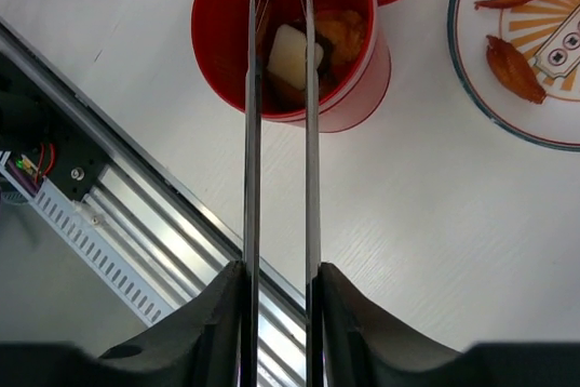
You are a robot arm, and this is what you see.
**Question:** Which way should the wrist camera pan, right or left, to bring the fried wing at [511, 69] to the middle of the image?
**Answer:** right

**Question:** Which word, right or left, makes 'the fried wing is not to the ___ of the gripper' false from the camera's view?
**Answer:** right

